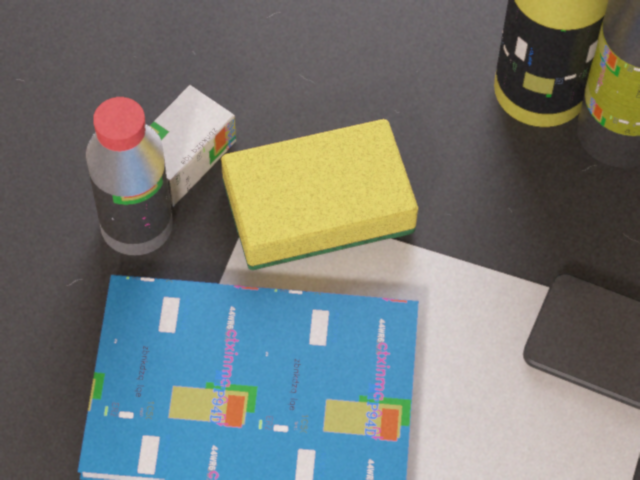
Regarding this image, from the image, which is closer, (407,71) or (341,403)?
(341,403)

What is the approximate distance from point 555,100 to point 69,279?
0.34m

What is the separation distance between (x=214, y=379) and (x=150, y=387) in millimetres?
40

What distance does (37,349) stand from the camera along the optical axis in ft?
3.60

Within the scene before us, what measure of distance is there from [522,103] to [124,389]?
33.1 centimetres

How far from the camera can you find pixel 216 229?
1.14 metres

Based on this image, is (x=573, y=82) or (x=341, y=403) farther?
(x=573, y=82)

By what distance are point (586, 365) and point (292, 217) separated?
20.8cm

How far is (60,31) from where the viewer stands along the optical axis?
1.22m

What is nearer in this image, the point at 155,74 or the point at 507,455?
the point at 507,455

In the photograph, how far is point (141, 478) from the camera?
1.05m

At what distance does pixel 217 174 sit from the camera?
1.16 meters

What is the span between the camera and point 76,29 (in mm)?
1219

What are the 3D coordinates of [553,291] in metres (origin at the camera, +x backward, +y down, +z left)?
(-1.110, 0.033, -0.150)

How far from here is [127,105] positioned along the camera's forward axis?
1.04 metres

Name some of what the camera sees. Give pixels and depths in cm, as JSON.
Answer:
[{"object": "book", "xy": [249, 384], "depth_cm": 107.1}, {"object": "box", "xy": [192, 139], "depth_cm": 113.6}]

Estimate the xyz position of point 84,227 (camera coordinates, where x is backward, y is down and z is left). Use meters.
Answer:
(-1.141, -0.008, 0.155)

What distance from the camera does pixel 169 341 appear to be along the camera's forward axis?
108.5 centimetres
